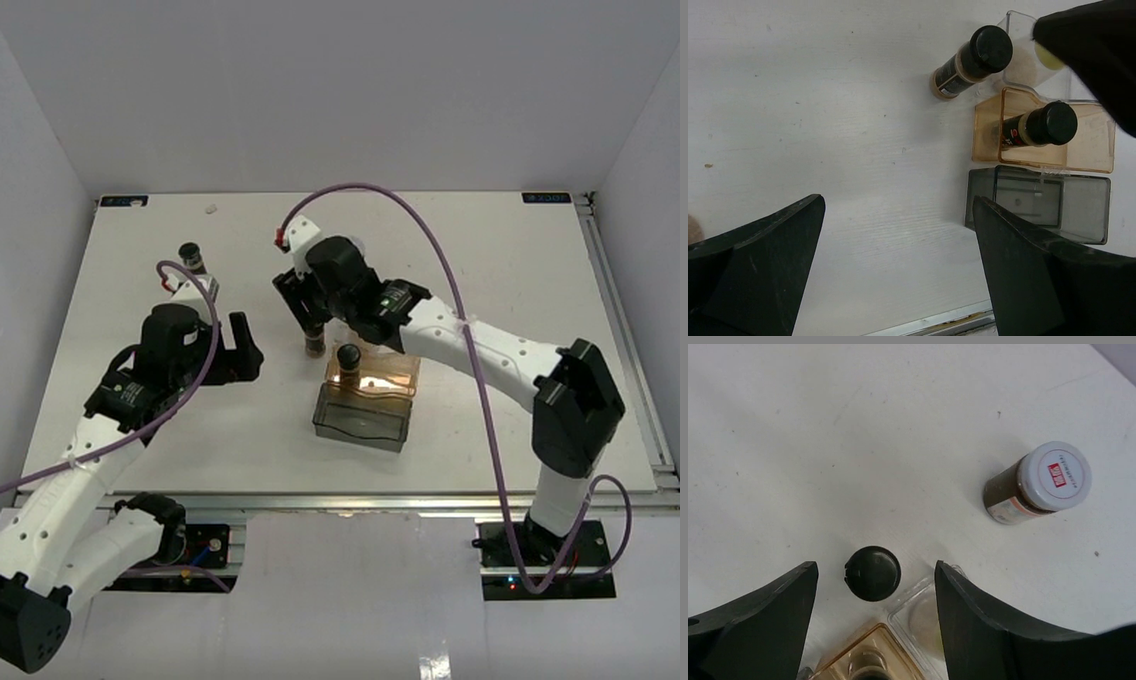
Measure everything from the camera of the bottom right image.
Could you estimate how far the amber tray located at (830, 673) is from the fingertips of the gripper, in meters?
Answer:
0.148
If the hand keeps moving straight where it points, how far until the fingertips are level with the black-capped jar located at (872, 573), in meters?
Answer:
0.036
